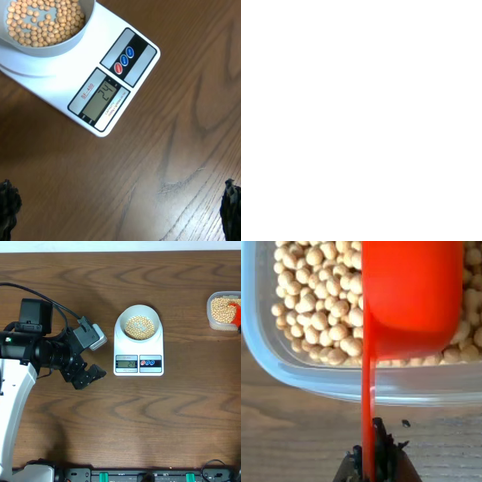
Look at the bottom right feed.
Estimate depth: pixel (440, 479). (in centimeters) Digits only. 18.8
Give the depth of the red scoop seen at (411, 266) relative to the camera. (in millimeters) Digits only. 100
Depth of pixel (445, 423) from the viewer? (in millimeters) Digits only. 188
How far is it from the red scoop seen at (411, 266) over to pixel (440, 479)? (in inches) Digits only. 4.9
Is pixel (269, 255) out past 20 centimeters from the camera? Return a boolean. False
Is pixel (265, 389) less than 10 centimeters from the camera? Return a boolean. False
